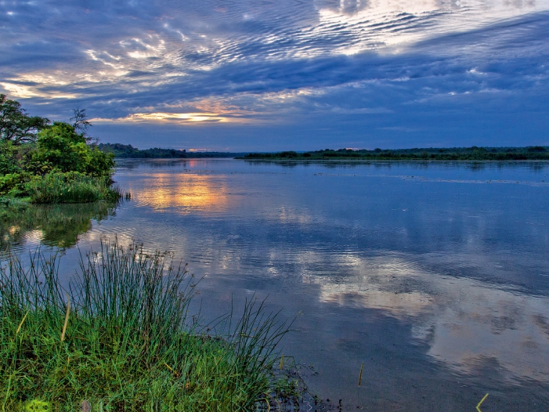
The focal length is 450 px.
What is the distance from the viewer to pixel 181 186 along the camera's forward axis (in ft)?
91.3

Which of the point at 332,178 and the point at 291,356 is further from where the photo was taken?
the point at 332,178

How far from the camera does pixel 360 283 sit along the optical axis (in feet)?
23.3

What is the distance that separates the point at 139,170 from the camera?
52038mm

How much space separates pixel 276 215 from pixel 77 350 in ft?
36.4

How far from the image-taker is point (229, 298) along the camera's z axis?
638 cm

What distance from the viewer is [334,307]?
19.9 ft

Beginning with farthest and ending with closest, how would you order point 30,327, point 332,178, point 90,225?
point 332,178
point 90,225
point 30,327

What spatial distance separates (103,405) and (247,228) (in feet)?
29.2

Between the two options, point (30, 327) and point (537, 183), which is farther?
point (537, 183)

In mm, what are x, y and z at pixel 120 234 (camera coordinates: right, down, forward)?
(-3822, 713, 11269)

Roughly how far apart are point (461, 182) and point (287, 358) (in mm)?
26666

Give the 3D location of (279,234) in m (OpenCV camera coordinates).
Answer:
(0.12, 0.72, 11.25)

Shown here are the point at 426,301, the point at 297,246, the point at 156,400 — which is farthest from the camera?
the point at 297,246

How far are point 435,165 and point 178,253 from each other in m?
49.6

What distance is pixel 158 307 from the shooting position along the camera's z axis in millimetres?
4406

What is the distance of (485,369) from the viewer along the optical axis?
441 cm

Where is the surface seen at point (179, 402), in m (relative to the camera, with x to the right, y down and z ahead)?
(-0.68, 1.42, 3.25)

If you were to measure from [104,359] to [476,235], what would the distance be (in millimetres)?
9650

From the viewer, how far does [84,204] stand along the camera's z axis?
57.3 ft

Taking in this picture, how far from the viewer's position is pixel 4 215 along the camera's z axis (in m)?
13.9

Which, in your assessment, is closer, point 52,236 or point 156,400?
point 156,400

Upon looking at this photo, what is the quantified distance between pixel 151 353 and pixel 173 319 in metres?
0.47
